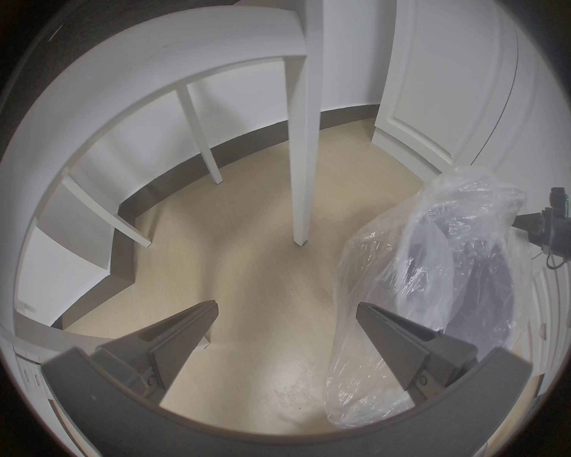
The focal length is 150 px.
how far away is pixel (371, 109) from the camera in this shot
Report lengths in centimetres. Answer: ~68.5 cm
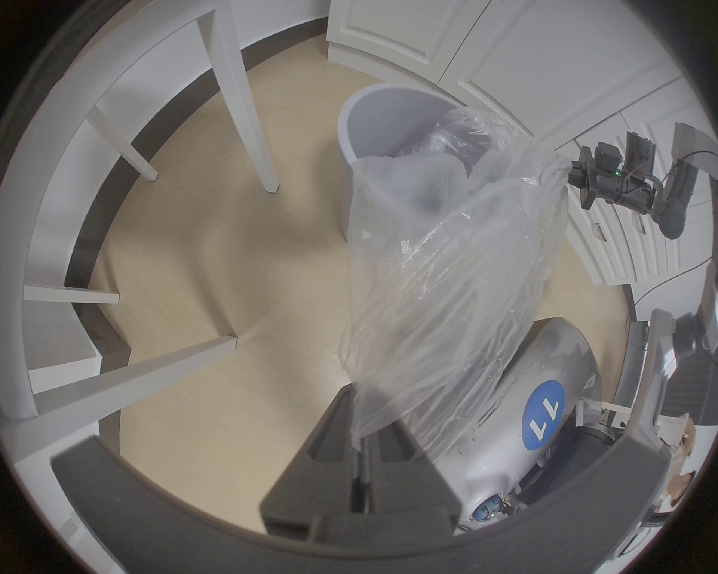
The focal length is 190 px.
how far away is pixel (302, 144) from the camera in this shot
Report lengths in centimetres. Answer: ~38.8 cm
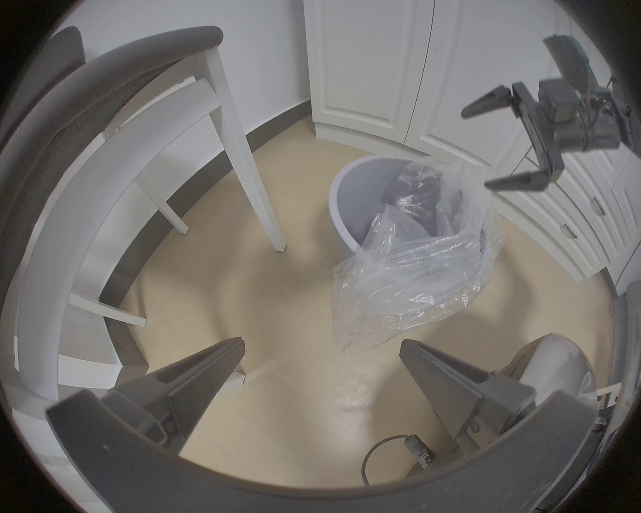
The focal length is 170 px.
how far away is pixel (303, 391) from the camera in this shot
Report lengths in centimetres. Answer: ~30.1 cm
